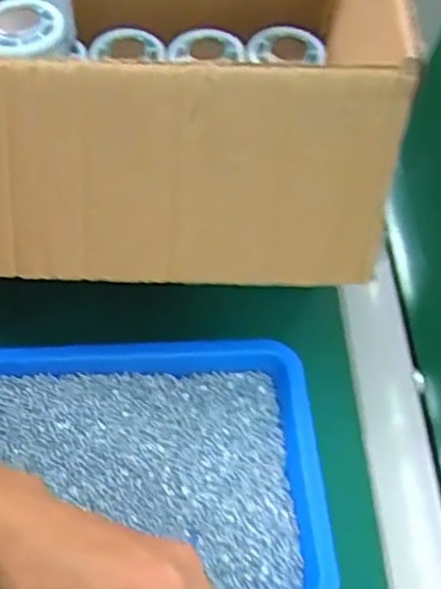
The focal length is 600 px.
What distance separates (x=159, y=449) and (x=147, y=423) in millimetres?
19

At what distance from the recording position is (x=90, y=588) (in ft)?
0.653

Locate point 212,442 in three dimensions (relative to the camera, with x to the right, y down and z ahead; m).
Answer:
(-0.005, 0.096, 0.379)

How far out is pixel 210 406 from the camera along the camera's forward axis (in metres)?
0.392

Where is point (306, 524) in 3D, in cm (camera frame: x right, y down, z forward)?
(5.2, 13.6, 34.7)

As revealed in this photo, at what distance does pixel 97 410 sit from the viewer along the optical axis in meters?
0.373

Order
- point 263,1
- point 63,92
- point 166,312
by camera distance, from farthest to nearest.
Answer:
point 263,1 → point 166,312 → point 63,92

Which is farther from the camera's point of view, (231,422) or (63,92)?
(231,422)

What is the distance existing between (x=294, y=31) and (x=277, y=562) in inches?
15.37

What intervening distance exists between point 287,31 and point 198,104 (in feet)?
0.763

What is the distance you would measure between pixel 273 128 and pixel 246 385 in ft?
0.528

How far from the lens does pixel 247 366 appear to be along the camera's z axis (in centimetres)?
40.6

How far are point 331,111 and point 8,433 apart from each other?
0.830ft

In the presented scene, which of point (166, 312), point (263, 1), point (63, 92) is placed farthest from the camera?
point (263, 1)

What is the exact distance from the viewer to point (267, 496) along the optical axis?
36.0 cm

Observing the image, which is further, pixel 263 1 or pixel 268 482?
pixel 263 1

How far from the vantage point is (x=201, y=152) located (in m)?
0.331

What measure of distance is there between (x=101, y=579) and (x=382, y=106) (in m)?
0.258

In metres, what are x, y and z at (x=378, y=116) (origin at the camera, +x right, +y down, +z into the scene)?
(0.075, -0.083, 0.330)

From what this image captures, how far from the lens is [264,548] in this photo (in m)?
0.341

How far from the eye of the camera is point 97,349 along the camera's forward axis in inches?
15.22

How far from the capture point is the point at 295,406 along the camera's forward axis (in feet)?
1.301

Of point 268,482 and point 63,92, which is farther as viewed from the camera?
point 268,482
